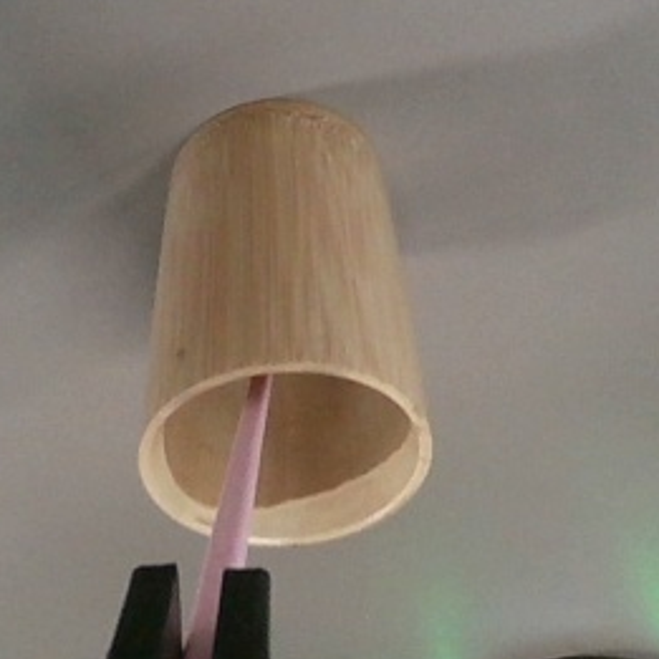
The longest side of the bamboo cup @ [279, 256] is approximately 148 mm.
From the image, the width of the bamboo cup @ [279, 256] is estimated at 76 mm.
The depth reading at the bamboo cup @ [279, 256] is 279 mm.
